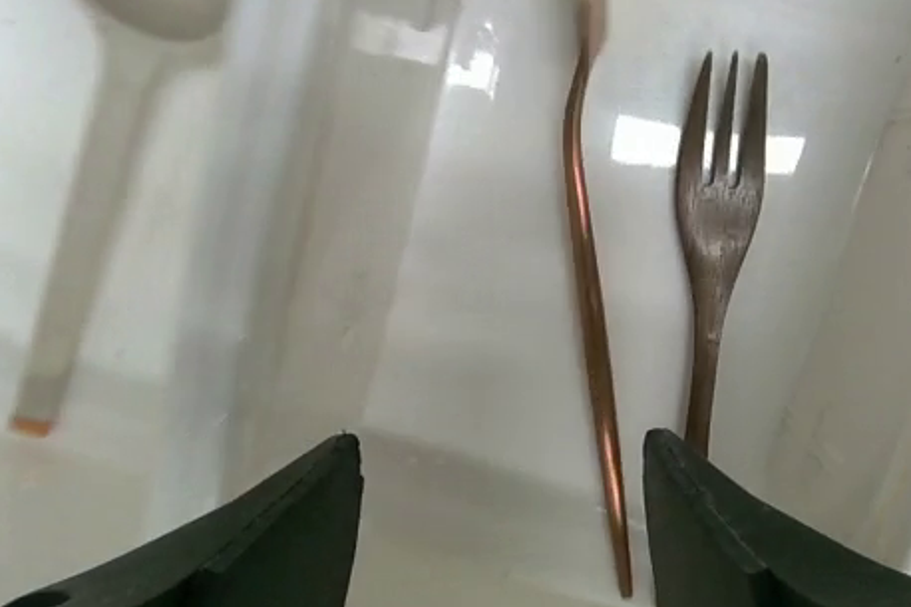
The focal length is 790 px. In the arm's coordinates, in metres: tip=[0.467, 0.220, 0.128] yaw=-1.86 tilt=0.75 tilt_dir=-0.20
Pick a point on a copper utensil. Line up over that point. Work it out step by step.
Copper utensil: pixel (585, 263)
Where the gripper would land: (537, 378)
Offset right in the picture ≈ 0.014 m
Offset up in the picture ≈ 0.033 m
Picture right, in the arm's axes = (cos(yaw), sin(yaw)) = (cos(-1.86), sin(-1.86)) = (-0.285, -0.958)
Picture up, in the arm's axes = (-sin(yaw), cos(yaw)) = (0.958, -0.285)
Move = offset right * picture right + offset up * picture up = 0.014 * (-0.285, -0.958) + 0.033 * (0.958, -0.285) = (0.028, -0.023) m
Goal = tip + move = (0.467, 0.220) + (0.028, -0.023) = (0.495, 0.197) m
Length of the move = sqrt(0.028^2 + (-0.023)^2) = 0.036 m
Lined up already (within 0.02 m)? 0.036 >= 0.02, so no
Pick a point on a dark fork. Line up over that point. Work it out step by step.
Dark fork: pixel (715, 245)
Where the gripper would land: (537, 378)
Offset right in the picture ≈ 0.049 m
Offset up in the picture ≈ 0.038 m
Picture right, in the arm's axes = (cos(yaw), sin(yaw)) = (cos(-1.86), sin(-1.86)) = (-0.285, -0.958)
Picture up, in the arm's axes = (-sin(yaw), cos(yaw)) = (0.958, -0.285)
Move = offset right * picture right + offset up * picture up = 0.049 * (-0.285, -0.958) + 0.038 * (0.958, -0.285) = (0.022, -0.058) m
Goal = tip + move = (0.467, 0.220) + (0.022, -0.058) = (0.489, 0.162) m
Length of the move = sqrt(0.022^2 + (-0.058)^2) = 0.062 m
Lined up already (within 0.02 m)? 0.062 >= 0.02, so no
